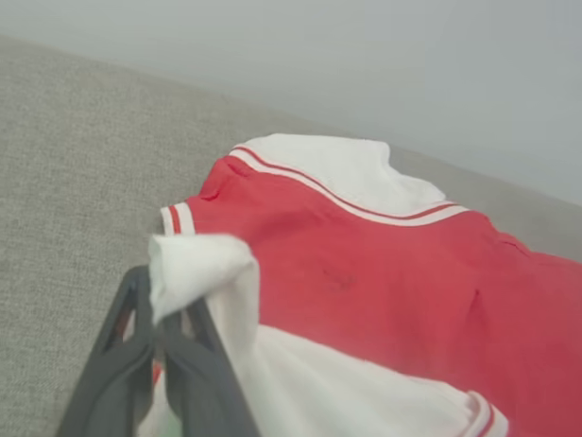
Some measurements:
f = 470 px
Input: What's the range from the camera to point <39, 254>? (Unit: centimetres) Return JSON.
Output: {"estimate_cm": 18.6}
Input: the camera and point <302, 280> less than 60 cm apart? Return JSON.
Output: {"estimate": true}
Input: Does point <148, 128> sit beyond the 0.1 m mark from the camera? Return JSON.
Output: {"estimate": true}
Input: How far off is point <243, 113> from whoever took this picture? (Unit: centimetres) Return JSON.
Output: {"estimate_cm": 37.0}
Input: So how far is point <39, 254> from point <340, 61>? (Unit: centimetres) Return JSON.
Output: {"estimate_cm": 45.9}
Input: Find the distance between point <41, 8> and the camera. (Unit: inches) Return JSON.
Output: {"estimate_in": 17.7}
